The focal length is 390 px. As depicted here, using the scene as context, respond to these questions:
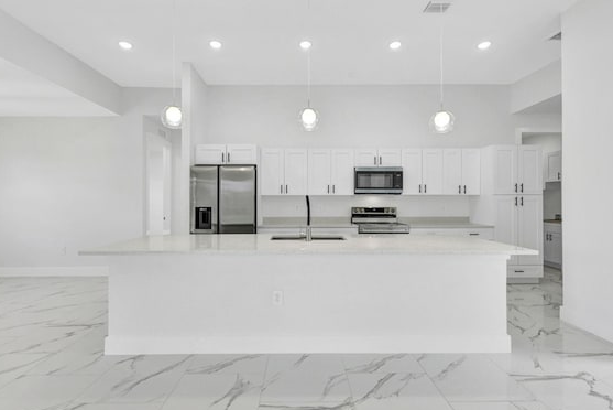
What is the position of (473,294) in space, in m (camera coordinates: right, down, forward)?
(1.29, 0.69, 3.01)

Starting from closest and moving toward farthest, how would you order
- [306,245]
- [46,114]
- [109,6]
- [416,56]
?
[306,245] < [109,6] < [416,56] < [46,114]

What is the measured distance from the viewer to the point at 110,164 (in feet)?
19.8

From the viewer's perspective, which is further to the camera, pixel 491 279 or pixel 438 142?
pixel 438 142

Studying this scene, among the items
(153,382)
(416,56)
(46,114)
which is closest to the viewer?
(153,382)

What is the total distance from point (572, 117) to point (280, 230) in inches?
140

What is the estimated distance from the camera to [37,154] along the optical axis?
5.99 meters

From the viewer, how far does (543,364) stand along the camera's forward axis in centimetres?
276

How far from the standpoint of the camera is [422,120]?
6001 mm

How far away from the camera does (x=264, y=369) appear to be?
266 centimetres

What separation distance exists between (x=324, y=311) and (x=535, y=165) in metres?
4.23

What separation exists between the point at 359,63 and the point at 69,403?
15.0 ft

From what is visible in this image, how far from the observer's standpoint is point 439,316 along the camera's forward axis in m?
3.01

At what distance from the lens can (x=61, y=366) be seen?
2.77m

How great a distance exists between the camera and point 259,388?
7.89 feet

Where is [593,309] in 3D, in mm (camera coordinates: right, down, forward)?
(2487, 900, 3370)

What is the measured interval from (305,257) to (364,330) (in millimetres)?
722

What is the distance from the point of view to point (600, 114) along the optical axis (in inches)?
128

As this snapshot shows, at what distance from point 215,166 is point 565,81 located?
13.1 ft

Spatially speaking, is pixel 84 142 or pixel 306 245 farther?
pixel 84 142

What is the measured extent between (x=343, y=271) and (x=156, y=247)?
1.41m

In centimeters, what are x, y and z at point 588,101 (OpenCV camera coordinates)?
(247, -91, 339)
